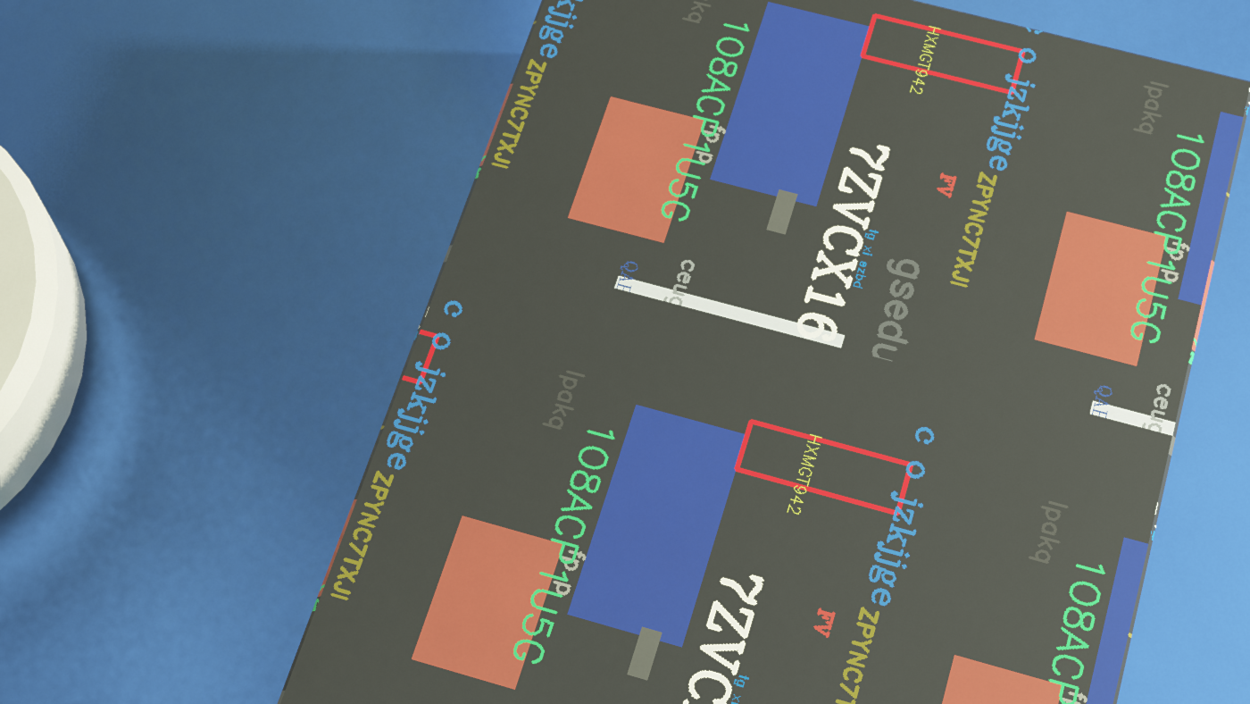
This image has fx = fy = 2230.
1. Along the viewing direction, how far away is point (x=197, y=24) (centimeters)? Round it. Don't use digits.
Fifty-eight centimetres.
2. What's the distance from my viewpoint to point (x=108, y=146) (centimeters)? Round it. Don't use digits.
Fifty-seven centimetres.
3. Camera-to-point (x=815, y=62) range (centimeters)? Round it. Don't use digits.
Fifty centimetres.
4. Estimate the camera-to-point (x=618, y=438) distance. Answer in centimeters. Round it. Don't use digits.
Forty-six centimetres.
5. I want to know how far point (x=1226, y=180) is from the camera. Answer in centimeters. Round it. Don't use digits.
Forty-eight centimetres.
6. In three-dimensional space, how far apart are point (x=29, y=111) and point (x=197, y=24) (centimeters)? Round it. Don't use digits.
Five centimetres.
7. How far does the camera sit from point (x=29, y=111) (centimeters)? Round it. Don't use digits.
Fifty-seven centimetres.
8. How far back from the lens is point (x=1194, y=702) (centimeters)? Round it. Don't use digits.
Fifty centimetres.
